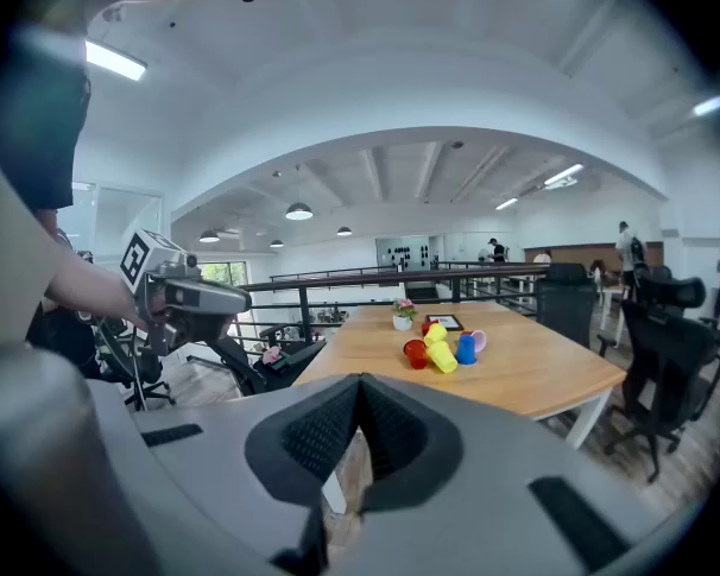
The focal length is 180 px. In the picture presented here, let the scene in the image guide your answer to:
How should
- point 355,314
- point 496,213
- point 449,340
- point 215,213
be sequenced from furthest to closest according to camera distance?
point 496,213 → point 215,213 → point 355,314 → point 449,340

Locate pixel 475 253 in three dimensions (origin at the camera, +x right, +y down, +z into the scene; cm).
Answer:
(392.3, -117.0, 541.0)

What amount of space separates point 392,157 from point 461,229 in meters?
3.432

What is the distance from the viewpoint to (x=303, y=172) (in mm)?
3437

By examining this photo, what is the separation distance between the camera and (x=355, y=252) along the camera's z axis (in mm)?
5947

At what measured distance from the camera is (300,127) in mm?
1263

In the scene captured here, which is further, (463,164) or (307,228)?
(307,228)

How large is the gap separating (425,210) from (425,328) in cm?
593.9

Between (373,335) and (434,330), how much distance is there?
0.266 metres

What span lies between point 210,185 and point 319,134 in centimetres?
138.7

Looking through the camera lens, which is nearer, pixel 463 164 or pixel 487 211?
pixel 463 164

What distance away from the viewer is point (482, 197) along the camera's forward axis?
4926mm

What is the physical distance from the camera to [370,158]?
11.104ft

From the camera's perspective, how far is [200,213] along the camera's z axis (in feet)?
11.665

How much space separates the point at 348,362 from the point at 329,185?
488.9 cm

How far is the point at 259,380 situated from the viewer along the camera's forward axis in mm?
810

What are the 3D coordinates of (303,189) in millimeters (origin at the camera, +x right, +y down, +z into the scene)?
(-1458, -2556, 4185)

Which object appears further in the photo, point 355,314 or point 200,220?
point 200,220

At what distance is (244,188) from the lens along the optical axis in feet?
11.095

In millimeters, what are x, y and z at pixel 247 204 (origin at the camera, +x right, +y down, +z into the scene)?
(-3095, -2300, 4213)

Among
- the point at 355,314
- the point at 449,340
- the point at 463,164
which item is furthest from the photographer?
the point at 463,164

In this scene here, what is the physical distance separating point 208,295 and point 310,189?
4.972 meters

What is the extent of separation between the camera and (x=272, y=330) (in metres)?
1.305
